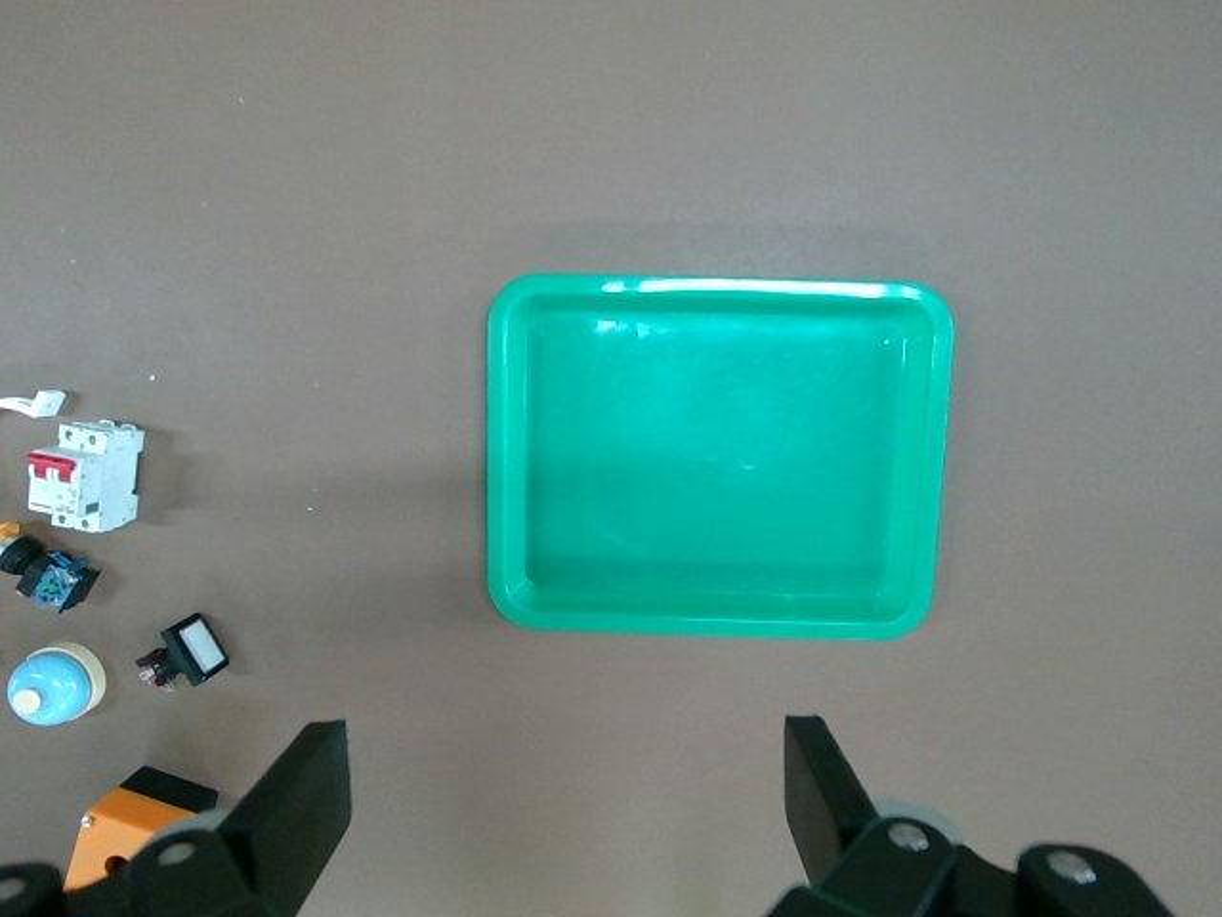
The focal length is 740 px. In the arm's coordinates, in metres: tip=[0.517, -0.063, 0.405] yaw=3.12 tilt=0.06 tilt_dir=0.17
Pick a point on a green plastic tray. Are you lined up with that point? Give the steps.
Green plastic tray: at (715, 449)
Where the gripper would land: (626, 471)
Gap right in the picture ≈ 0.068 m
Gap up in the picture ≈ 0.016 m
Picture right, in the arm's axes = (cos(yaw), sin(yaw)) = (cos(3.12), sin(3.12)) = (-1.000, 0.022)
Picture up, in the arm's axes = (-sin(yaw), cos(yaw)) = (-0.022, -1.000)
Move = gap right × picture right + gap up × picture up = 0.068 × (-1.000, 0.022) + 0.016 × (-0.022, -1.000) = (-0.068, -0.015) m
Target = tip + move = (0.517, -0.063) + (-0.068, -0.015) = (0.449, -0.078) m
Distance to move = √((-0.068)² + (-0.015)²) = 0.070 m
Lined up (within 0.02 m)? 0.070 ≥ 0.02, so no
